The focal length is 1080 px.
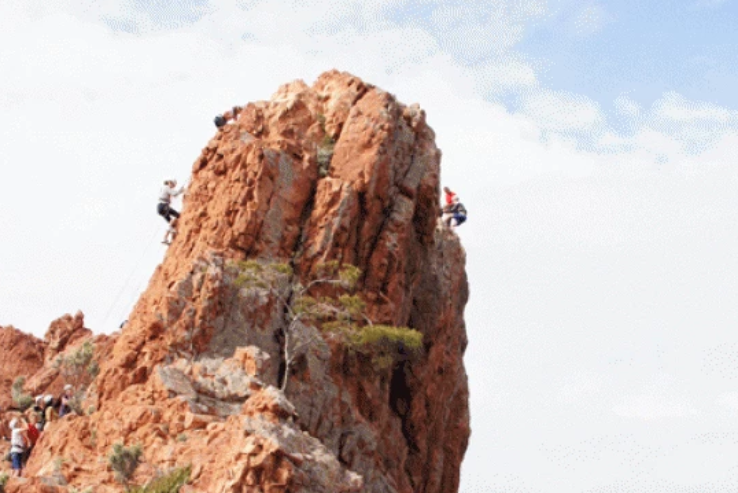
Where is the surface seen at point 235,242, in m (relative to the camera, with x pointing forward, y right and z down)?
(37.71, -4.70, -0.14)

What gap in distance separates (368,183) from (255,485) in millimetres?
17395

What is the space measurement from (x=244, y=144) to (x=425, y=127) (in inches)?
382

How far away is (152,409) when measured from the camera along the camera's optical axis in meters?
30.5

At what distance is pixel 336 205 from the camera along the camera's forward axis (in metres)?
40.0

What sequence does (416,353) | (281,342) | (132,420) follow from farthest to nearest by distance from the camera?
(416,353)
(281,342)
(132,420)

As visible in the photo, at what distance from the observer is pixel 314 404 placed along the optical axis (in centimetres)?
3679

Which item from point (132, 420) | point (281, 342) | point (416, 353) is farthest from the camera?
point (416, 353)

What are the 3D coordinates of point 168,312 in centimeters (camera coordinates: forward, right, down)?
(3443, -644, 211)

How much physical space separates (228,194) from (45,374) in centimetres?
1427

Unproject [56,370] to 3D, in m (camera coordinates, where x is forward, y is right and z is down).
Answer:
(46.80, -13.61, 5.38)

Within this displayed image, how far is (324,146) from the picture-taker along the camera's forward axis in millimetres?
42720

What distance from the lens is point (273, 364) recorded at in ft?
118

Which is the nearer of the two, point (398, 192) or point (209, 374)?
point (209, 374)

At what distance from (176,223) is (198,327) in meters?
9.03

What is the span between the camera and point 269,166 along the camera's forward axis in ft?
128

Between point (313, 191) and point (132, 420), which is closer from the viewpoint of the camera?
point (132, 420)

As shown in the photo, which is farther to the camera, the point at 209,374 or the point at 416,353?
the point at 416,353

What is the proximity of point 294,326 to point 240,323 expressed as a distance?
2108 millimetres

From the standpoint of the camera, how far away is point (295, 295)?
124 ft

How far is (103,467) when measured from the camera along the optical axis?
28.9 metres

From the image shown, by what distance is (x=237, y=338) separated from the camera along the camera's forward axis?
35.5 m

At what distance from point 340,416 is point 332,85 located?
15.0 meters
